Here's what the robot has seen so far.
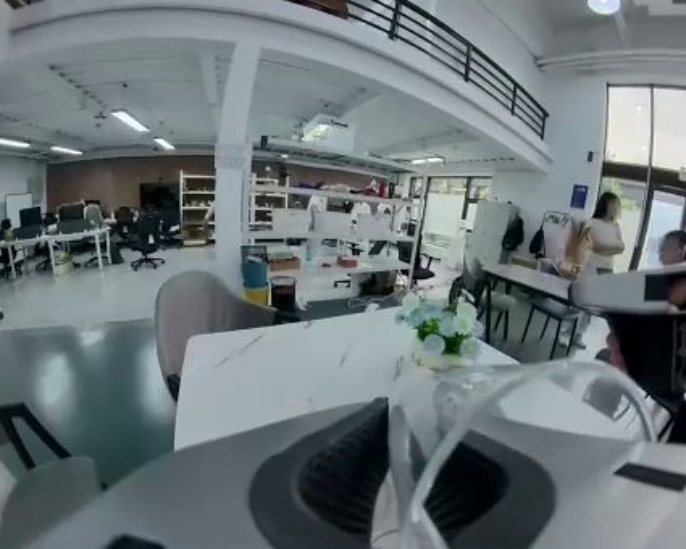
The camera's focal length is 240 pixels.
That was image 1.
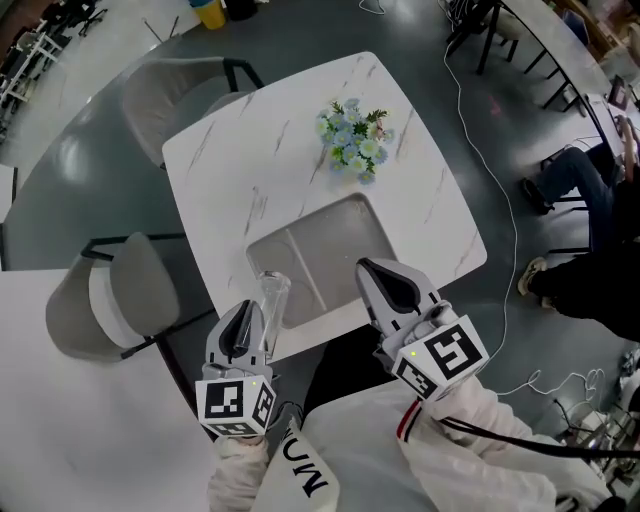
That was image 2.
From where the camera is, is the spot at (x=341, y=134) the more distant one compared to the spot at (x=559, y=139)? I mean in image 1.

no

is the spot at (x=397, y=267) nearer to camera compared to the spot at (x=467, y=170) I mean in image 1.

yes

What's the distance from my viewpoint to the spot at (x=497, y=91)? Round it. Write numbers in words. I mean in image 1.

two hundred seventy-one centimetres

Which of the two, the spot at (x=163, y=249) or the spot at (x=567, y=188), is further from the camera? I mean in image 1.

the spot at (x=163, y=249)

